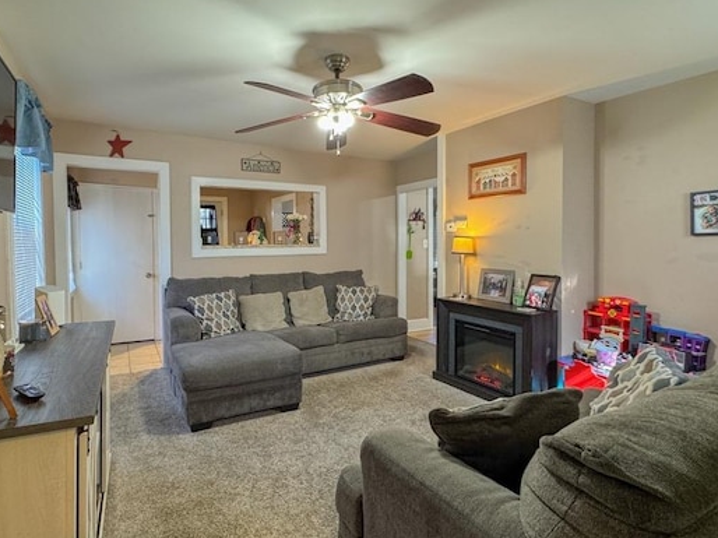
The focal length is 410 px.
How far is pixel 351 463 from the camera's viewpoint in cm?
246

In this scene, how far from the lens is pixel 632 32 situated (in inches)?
94.4

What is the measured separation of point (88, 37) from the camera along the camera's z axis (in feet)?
7.16

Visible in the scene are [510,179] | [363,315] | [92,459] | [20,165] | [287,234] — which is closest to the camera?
[92,459]

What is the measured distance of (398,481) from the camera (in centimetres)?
122

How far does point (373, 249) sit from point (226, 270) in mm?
2071

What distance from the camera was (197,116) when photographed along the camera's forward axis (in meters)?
3.66

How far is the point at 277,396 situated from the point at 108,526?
4.49 ft

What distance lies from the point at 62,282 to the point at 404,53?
3.60 meters

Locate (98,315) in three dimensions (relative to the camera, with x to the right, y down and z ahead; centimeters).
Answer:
(-324, 57, 491)

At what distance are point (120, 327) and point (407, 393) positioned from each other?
3722 mm

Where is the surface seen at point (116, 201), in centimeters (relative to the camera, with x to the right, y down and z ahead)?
(-305, -85, 493)

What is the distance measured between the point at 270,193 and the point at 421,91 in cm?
443

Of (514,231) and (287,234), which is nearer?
(514,231)

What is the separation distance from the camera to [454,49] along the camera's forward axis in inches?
99.9

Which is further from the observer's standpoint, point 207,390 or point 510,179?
point 510,179

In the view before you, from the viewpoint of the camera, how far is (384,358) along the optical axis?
440 centimetres

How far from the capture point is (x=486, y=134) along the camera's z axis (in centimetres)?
396

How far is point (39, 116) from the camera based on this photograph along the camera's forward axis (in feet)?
8.02

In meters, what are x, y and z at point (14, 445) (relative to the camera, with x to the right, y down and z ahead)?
(-0.92, 0.47, 1.05)

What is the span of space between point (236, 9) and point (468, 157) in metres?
2.78

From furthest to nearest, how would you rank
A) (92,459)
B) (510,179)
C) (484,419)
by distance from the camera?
(510,179) > (92,459) > (484,419)

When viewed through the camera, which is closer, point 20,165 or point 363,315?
point 20,165
